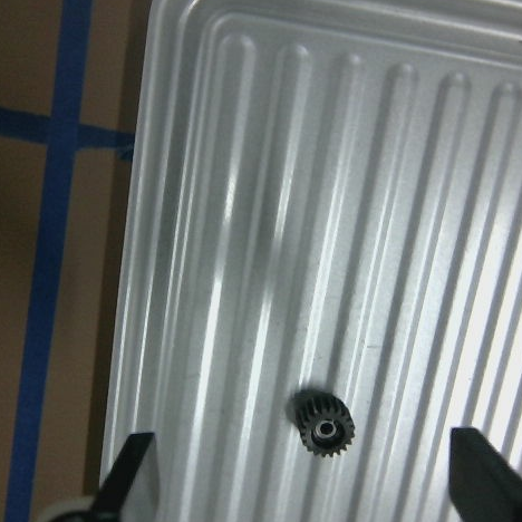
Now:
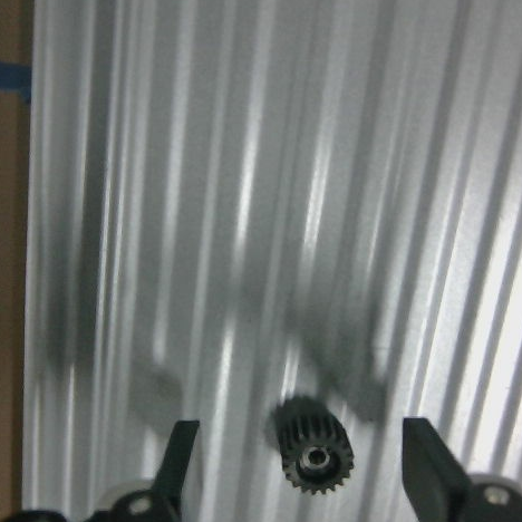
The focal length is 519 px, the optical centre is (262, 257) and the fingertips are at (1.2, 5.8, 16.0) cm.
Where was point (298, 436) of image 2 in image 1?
[313, 412]
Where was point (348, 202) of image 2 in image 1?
[354, 236]
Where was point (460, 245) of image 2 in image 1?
[435, 270]
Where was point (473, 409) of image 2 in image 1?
[445, 395]
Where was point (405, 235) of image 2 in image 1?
[396, 262]
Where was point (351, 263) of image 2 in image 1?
[355, 282]
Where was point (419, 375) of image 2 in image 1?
[404, 367]
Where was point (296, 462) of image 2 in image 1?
[311, 431]
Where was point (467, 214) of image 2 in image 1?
[441, 247]
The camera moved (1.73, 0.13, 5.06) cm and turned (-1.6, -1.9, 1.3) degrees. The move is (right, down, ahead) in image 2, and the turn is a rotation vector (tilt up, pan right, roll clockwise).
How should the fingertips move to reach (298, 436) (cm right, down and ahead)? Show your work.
Match in image 1: (313, 412)
Lens distortion: small
Without the rotation = (313, 412) rotated by (1.6, 1.9, -1.3) degrees = (333, 396)
Disparity in y = 396 - 436 = -40 px
Pixels from centre = 396 - 257 = 139 px
Depth = (focal length * move down - pixels from centre * move ahead) / disparity = (519 * 0.13 - 139 * 5.06) / (-40) = (67.47 - 703.34) / (-40) = -635.87 / (-40) = 15.9 cm
Right of the camera = (x - centre x) * depth / focal length = (298 - 262) * 15.9 / 519 = 1.1 cm
Down from the camera = (y - centre y) * depth / focal length = (436 - 257) * 15.9 / 519 = 5.5 cm
From the fingertips = (right, down, depth) - fingertips = (1.1, 5.5, 15.9) - (1.2, 5.8, 16.0) = (-0.1, -0.3, -0.1) cm
Between the fingers? yes
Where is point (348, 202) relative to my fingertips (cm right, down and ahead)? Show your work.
Match in image 1: (354, 236)
Lens distortion: small
Without the rotation = (354, 236) rotated by (1.6, 1.9, -1.3) degrees = (371, 219)
Disparity in x = 371 - 348 = 23 px
Pixels from centre = 371 - 262 = 109 px
Depth = (focal length * move right - pixels from centre * move ahead) / disparity = (519 * 1.73 - 109 * 5.06) / 23 = (897.87 - 551.54) / 23 = 346.33 / 23 = 15.1 cm
Right of the camera = (x - centre x) * depth / focal length = (348 - 262) * 15.1 / 519 = 2.5 cm
Down from the camera = (y - centre y) * depth / focal length = (202 - 257) * 15.1 / 519 = -1.6 cm
From the fingertips = (right, down, depth) - fingertips = (2.5, -1.6, 15.1) - (1.2, 5.8, 16.0) = (1.3, -7.4, -0.9) cm
Between the fingers? no
